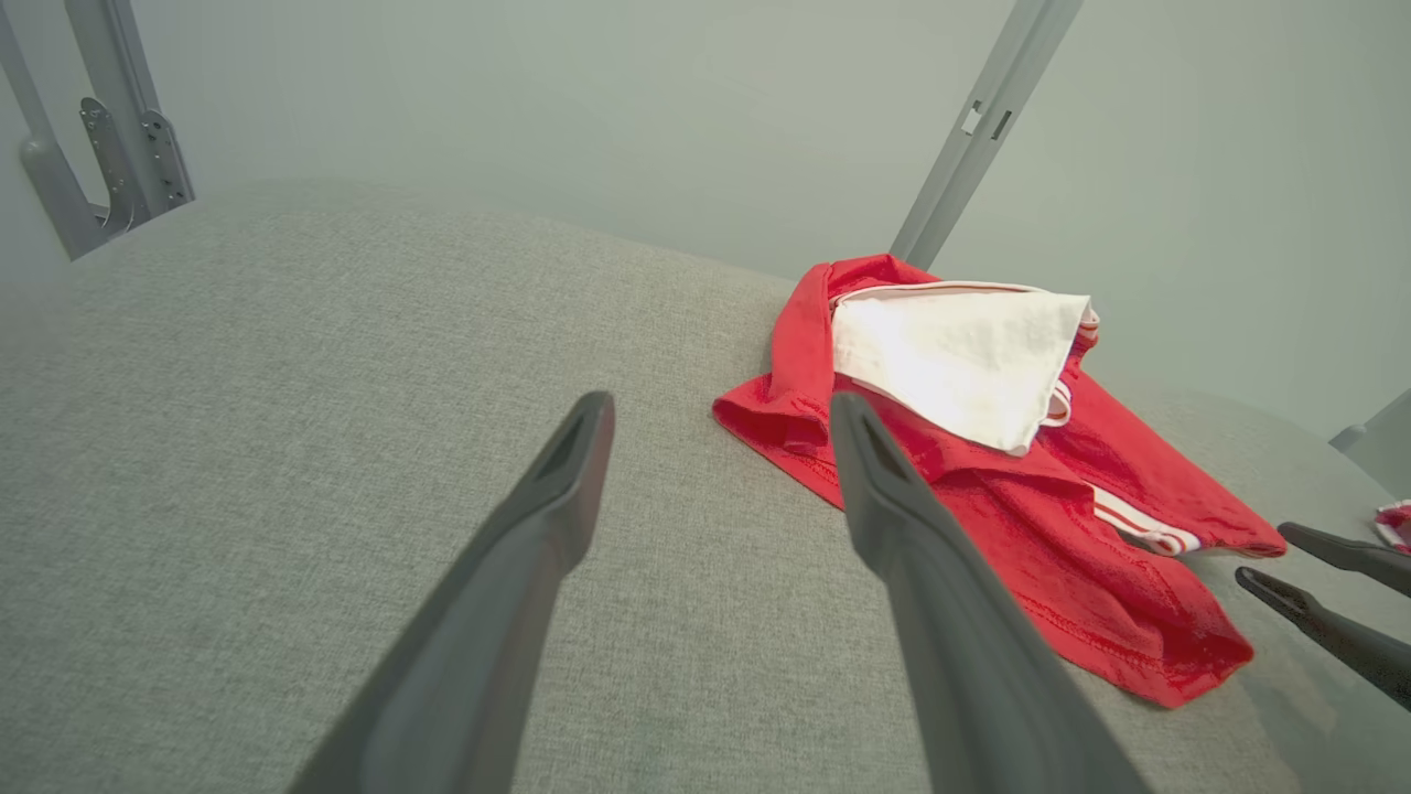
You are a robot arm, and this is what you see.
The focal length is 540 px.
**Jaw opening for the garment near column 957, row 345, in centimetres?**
About 11.3 centimetres.

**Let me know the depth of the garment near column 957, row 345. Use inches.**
Looks like 11.4 inches.

